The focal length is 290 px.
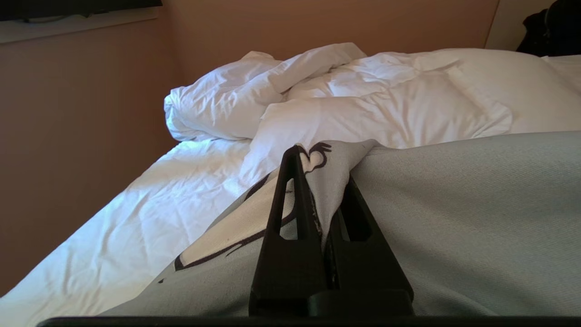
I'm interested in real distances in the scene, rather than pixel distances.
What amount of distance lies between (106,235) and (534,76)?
1321mm

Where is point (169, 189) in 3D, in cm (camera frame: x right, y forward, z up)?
(-41.5, 98.8, -7.9)

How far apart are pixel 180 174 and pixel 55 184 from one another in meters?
0.996

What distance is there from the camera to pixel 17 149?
1.394 m

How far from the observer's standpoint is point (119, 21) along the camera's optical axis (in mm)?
1960

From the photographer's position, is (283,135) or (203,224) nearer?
(203,224)

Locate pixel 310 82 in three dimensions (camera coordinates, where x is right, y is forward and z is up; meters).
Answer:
(0.091, 1.374, 0.391)

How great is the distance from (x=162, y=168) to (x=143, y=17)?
1.618 meters

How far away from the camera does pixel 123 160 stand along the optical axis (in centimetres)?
198.4

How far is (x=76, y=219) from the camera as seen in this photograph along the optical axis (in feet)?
5.449

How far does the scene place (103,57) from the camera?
72.74 inches

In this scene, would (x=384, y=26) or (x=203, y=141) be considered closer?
(x=203, y=141)

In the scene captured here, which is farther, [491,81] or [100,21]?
[100,21]

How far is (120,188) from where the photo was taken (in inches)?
76.09

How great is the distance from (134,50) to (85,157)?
866 millimetres

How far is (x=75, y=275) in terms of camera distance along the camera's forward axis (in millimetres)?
694

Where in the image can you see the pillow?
(454, 217)

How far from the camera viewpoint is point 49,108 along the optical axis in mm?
1531
